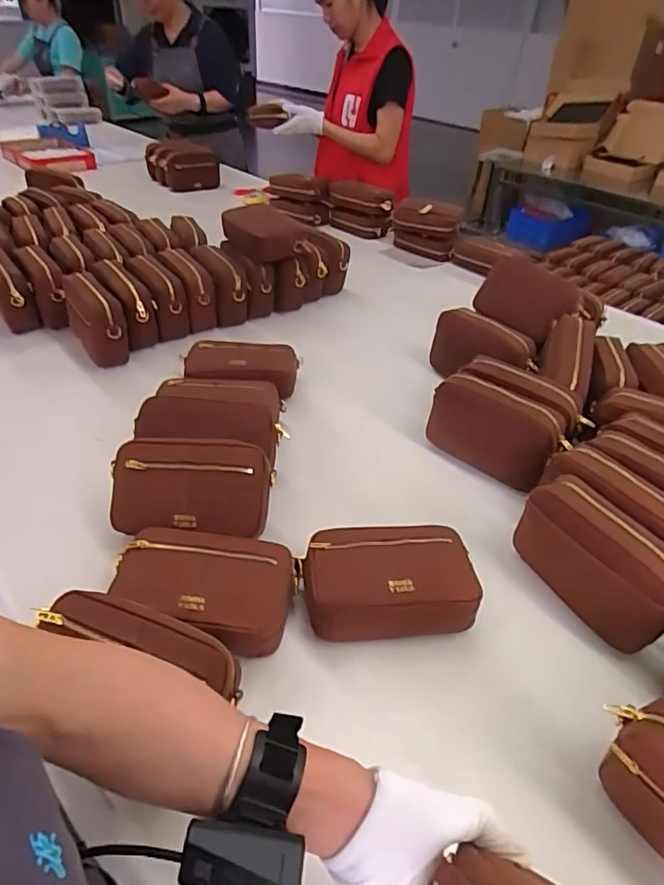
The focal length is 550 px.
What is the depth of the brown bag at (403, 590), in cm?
65.3
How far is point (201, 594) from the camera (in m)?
0.590
